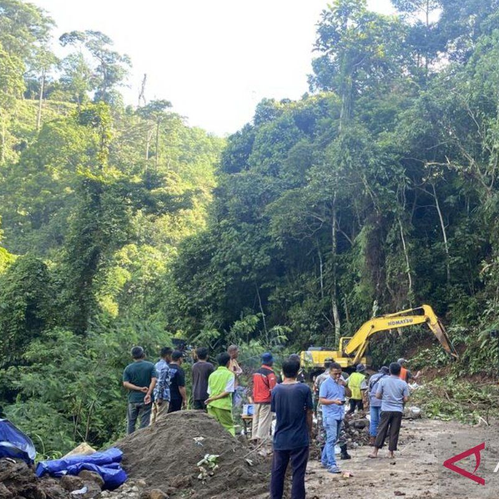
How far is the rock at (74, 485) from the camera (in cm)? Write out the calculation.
Opposite edges: (62, 483), (84, 483)
Actual span ≈ 22.7 cm
Span in pixels = 84 - 62 = 22 px
Focal length ≈ 670 px
Distance from the camera = focal length * actual span / span in pixels = 670 * 22.7 / 22 = 691.3 cm
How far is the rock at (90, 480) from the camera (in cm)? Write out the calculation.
Opposite edges: (82, 471), (102, 486)
Actual span ≈ 27.5 cm
Span in pixels = sqrt((102 - 82)^2 + (486 - 471)^2) = 25 px
Distance from the camera = focal length * actual span / span in pixels = 670 * 27.5 / 25 = 737.0 cm
